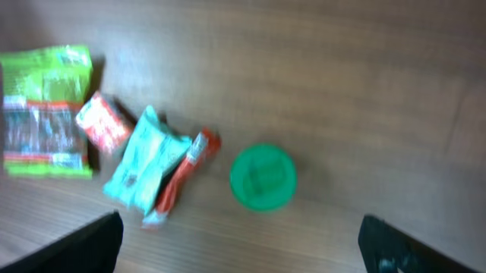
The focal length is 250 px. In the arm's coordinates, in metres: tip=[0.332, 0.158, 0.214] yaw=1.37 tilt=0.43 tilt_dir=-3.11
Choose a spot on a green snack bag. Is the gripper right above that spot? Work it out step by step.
Green snack bag: pixel (46, 74)
Where the gripper would land: (258, 160)
Error right in the picture ~ -0.289 m
Error up in the picture ~ 0.113 m
Picture right, in the arm's axes = (cos(yaw), sin(yaw)) = (cos(1.37), sin(1.37)) = (0.199, 0.980)
Picture up, in the arm's axes = (-sin(yaw), cos(yaw)) = (-0.980, 0.199)
Move = error right * picture right + error up * picture up = -0.289 * (0.199, 0.980) + 0.113 * (-0.980, 0.199) = (-0.168, -0.261) m
Goal = tip + move = (0.332, 0.158) + (-0.168, -0.261) = (0.164, -0.103) m
Distance to move = sqrt((-0.168)**2 + (-0.261)**2) = 0.310 m
Lined up (within 0.02 m)? 0.310 >= 0.02, so no
